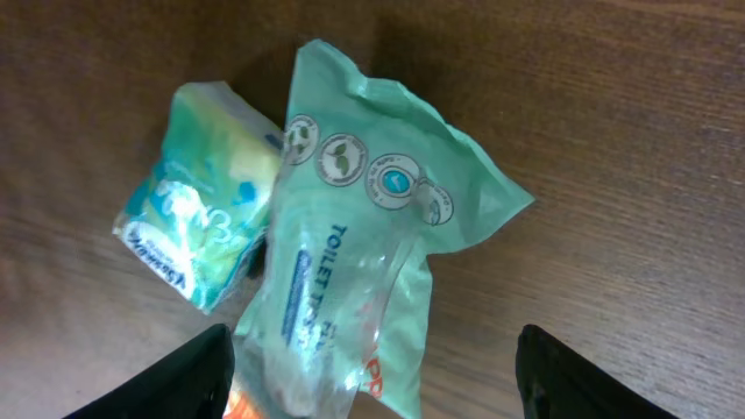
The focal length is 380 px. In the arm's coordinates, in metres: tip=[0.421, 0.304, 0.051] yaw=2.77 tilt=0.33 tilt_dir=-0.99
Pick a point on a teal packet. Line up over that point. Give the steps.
Teal packet: pixel (192, 220)
Where the gripper would land: (384, 315)
Gap right in the image ~ -0.070 m
Gap up in the image ~ 0.021 m
Image right, in the arm's axes = (cos(yaw), sin(yaw)) = (cos(2.77), sin(2.77)) = (-0.932, 0.363)
Image up, in the arm's axes = (-sin(yaw), cos(yaw)) = (-0.363, -0.932)
Move = gap right * image right + gap up * image up = -0.070 * (-0.932, 0.363) + 0.021 * (-0.363, -0.932) = (0.058, -0.045) m
Target = tip + move = (0.421, 0.304) + (0.058, -0.045) = (0.479, 0.259) m
Distance to move = sqrt(0.058**2 + (-0.045)**2) = 0.073 m
Already lined up (within 0.02 m)? 0.073 >= 0.02, so no
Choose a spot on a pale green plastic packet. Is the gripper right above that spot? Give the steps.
Pale green plastic packet: pixel (394, 193)
Where the gripper would land: (384, 315)
Gap right in the image ~ 0.003 m
Gap up in the image ~ 0.038 m
Image right, in the arm's axes = (cos(yaw), sin(yaw)) = (cos(2.77), sin(2.77)) = (-0.932, 0.363)
Image up, in the arm's axes = (-sin(yaw), cos(yaw)) = (-0.363, -0.932)
Move = gap right * image right + gap up * image up = 0.003 * (-0.932, 0.363) + 0.038 * (-0.363, -0.932) = (-0.017, -0.034) m
Target = tip + move = (0.421, 0.304) + (-0.017, -0.034) = (0.404, 0.270) m
Distance to move = sqrt((-0.017)**2 + (-0.034)**2) = 0.038 m
Lined up (within 0.02 m)? 0.038 >= 0.02, so no
